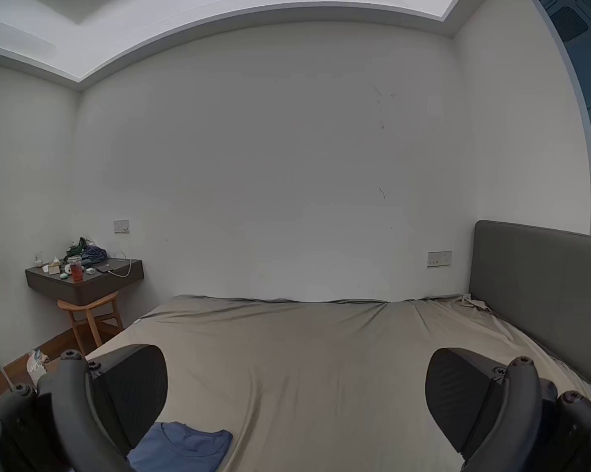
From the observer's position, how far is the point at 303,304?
4.388ft

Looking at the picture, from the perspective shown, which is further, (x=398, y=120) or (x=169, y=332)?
(x=398, y=120)

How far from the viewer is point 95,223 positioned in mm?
1450

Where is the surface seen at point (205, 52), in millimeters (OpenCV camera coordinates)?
(-625, -1272, 1200)

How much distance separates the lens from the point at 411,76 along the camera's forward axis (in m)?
1.127

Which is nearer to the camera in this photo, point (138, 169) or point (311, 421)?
point (311, 421)

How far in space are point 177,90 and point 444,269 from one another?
2.125m

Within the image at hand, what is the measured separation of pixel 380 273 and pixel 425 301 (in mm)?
359

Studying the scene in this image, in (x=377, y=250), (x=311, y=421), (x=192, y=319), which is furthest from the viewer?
(x=377, y=250)

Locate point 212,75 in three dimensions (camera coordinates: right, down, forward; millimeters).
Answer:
(-545, -1050, 1225)

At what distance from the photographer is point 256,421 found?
0.506 meters

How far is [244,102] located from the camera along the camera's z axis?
1240 mm

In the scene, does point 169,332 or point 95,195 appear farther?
point 95,195

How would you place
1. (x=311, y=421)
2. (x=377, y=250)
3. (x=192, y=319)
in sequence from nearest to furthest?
(x=311, y=421), (x=192, y=319), (x=377, y=250)

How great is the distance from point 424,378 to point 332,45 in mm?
1792

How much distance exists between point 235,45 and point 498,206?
1.931m

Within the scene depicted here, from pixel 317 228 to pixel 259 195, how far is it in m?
0.381

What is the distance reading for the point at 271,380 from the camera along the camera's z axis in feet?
2.265

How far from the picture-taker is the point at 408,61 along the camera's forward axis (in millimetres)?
1111

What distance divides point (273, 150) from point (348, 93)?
1.862 feet

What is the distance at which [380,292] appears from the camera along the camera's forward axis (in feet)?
4.348

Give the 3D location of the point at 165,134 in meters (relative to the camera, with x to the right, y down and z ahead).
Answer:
(-0.869, -0.675, 1.302)

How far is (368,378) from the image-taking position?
0.678 metres
